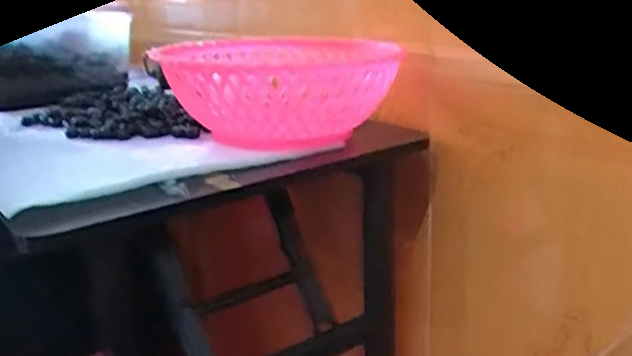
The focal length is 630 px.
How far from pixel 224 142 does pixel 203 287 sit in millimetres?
180

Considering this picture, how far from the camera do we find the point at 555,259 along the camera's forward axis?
30.58 inches

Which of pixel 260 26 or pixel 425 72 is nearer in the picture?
pixel 425 72

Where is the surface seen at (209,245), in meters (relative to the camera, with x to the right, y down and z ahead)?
(-0.117, 0.074, 0.690)

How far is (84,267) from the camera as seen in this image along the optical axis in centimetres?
64.8

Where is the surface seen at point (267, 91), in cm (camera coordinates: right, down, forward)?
(-5.3, -9.4, 68.6)

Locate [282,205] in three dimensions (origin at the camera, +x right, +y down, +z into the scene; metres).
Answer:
(-0.041, 0.034, 0.779)

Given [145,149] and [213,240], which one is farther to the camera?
[145,149]

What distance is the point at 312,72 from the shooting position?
64.1cm

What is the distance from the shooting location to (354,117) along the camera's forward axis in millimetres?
740

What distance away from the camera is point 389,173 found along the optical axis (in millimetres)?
784

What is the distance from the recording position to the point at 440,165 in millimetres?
864

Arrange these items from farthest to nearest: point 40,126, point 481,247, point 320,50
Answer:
point 40,126 > point 481,247 > point 320,50

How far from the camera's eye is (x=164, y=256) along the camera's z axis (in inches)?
25.63

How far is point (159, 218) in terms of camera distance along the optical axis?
609 mm

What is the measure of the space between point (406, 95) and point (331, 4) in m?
0.201

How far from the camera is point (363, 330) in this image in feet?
2.894

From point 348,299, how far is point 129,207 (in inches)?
18.14

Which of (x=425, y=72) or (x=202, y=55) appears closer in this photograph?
(x=202, y=55)

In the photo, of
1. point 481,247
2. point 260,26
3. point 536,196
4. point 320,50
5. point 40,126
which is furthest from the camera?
point 260,26

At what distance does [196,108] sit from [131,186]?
151 millimetres

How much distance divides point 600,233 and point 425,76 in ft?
0.958

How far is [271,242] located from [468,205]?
0.268 metres
